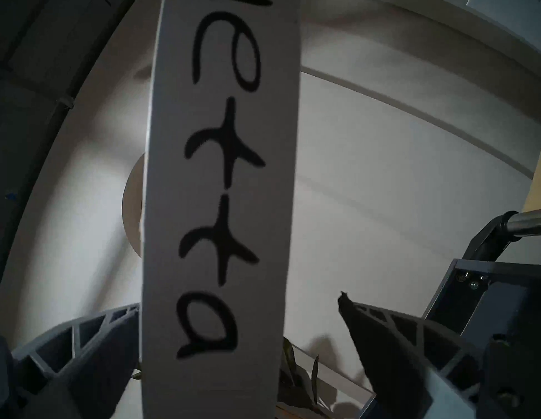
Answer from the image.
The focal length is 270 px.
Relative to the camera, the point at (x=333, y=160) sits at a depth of 131 cm.
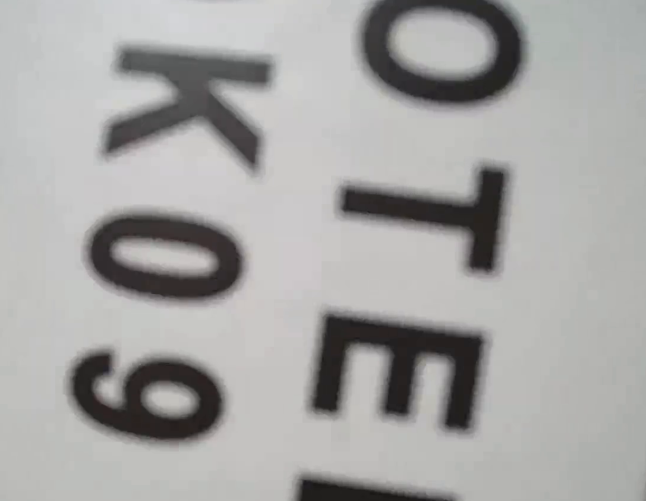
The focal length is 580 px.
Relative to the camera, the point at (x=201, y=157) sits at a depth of 5 cm.
